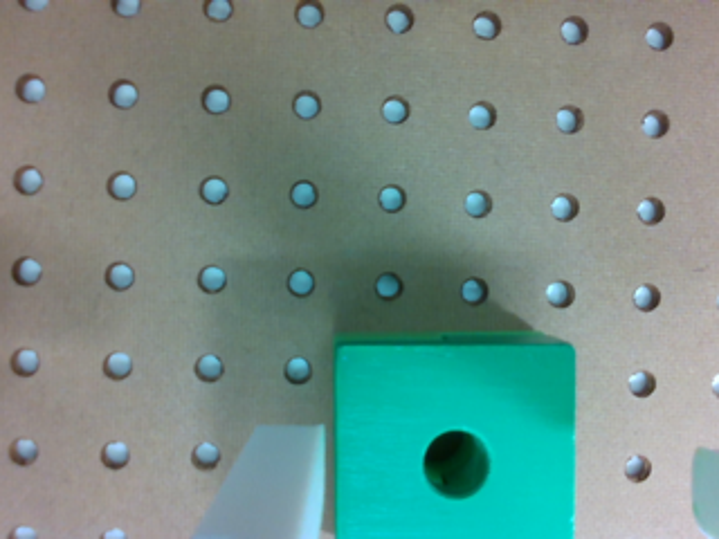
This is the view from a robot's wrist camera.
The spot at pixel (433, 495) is 32 millimeters above the table.
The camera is 195 millimeters above the table.
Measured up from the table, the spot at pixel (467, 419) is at 32 millimeters.
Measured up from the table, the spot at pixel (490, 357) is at 32 millimeters.
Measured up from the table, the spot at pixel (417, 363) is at 31 millimeters.
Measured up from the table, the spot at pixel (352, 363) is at 30 millimeters.
